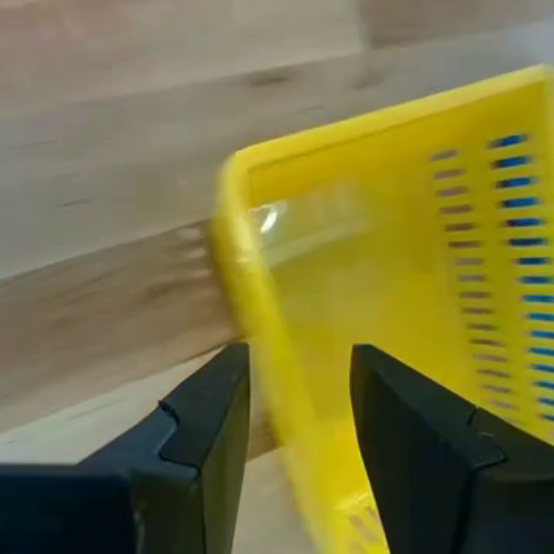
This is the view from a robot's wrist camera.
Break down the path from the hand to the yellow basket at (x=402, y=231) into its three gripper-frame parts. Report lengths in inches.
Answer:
right 1.7 inches, up 0.3 inches, forward 3.6 inches
